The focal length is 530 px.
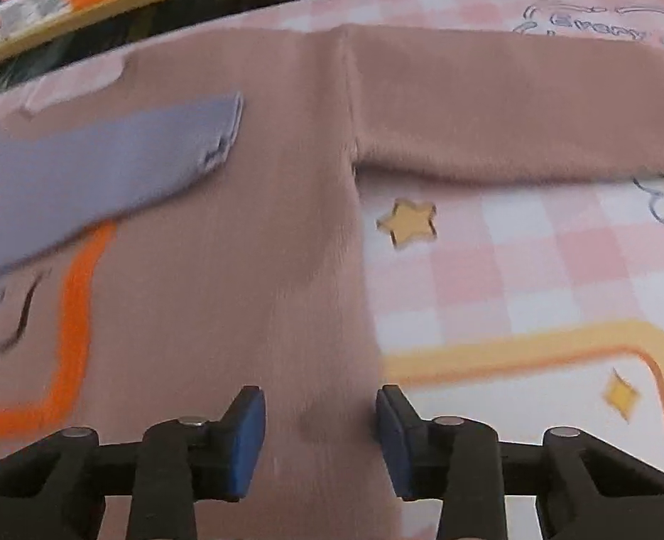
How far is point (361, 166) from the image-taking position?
24.9 centimetres

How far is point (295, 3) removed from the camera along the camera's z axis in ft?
1.245

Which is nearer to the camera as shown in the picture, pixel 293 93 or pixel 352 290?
pixel 352 290

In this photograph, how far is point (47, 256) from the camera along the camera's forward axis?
250 millimetres

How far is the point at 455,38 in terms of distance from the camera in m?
0.293

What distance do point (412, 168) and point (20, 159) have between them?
0.267m

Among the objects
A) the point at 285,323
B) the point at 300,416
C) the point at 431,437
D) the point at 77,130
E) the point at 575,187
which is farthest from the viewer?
the point at 77,130

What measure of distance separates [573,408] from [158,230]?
193 mm

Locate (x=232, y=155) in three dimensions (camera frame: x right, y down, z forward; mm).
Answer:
(-50, -57, 260)

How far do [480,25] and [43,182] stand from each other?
293mm

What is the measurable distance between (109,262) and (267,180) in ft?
0.277

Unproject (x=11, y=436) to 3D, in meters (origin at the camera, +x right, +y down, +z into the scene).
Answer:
(-0.137, 0.071, 0.189)

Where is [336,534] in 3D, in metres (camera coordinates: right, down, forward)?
(0.002, 0.072, 0.132)

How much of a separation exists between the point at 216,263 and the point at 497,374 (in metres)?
0.121

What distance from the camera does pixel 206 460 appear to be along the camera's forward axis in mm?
90

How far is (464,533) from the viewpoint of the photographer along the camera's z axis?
0.061 meters

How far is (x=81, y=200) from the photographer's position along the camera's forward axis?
26.5 centimetres

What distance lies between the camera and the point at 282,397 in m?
0.165

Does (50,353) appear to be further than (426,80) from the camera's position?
No

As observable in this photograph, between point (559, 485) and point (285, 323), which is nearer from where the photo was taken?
point (559, 485)

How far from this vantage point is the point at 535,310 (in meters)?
0.185

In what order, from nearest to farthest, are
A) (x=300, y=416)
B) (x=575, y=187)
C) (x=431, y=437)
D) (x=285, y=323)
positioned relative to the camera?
(x=431, y=437) < (x=300, y=416) < (x=285, y=323) < (x=575, y=187)

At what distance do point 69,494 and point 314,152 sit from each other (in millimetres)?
200
